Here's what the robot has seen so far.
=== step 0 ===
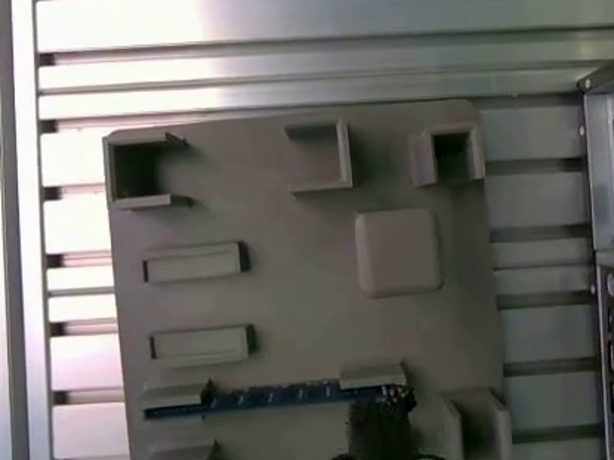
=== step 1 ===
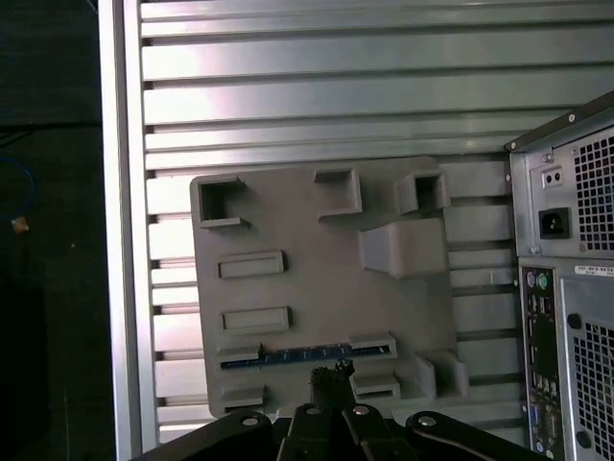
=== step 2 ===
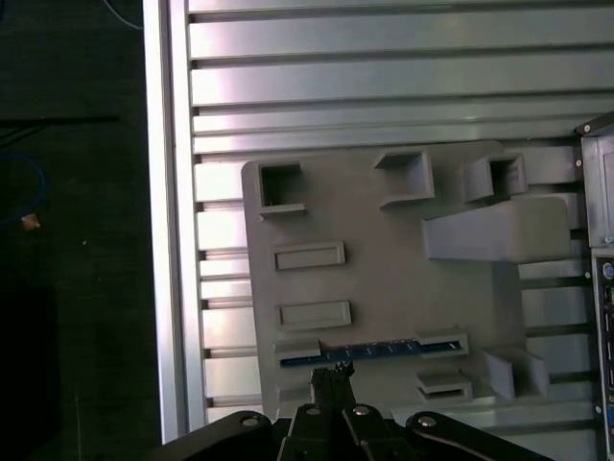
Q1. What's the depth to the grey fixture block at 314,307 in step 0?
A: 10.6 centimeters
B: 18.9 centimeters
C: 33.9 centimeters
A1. C

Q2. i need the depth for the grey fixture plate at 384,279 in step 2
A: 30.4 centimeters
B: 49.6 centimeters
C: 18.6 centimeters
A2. A

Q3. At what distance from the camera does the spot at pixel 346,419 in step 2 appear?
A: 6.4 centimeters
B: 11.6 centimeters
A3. B

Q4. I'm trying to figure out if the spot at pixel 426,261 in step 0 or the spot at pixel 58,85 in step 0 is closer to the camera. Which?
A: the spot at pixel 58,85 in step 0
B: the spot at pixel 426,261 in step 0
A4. B

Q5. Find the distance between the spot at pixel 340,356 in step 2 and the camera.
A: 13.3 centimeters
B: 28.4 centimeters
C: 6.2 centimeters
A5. B

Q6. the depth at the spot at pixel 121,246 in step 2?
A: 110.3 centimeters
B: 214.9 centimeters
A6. A

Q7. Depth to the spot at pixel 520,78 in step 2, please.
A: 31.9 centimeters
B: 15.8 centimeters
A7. A

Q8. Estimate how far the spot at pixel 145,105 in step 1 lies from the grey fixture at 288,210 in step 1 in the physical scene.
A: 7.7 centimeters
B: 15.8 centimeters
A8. B

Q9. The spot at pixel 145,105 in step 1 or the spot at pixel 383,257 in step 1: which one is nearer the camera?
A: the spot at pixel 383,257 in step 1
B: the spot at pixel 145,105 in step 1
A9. A

